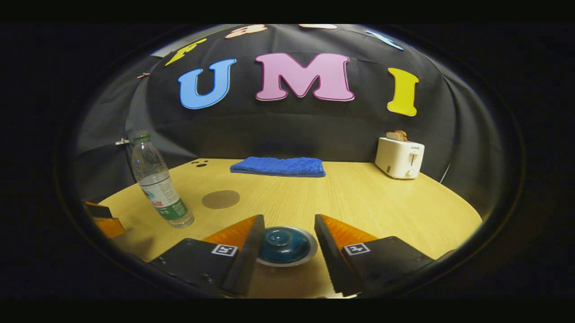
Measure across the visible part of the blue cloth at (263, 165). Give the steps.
True size ≈ 34.6 cm
Opposite edges: (232, 165), (322, 167)
Size in the image = sqrt((322 - 232)^2 + (167 - 165)^2) = 90 px
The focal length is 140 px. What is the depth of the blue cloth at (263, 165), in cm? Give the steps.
Distance from the camera = focal length * true size / size in the image = 140 * 34.6 / 90 = 53.8 cm
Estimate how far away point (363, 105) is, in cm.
48.8
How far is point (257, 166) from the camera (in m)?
0.53
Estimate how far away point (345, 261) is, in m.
0.06
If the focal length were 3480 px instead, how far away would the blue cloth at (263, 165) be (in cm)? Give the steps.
Distance from the camera = focal length * true size / size in the image = 3480 * 34.6 / 90 = 1337.9 cm
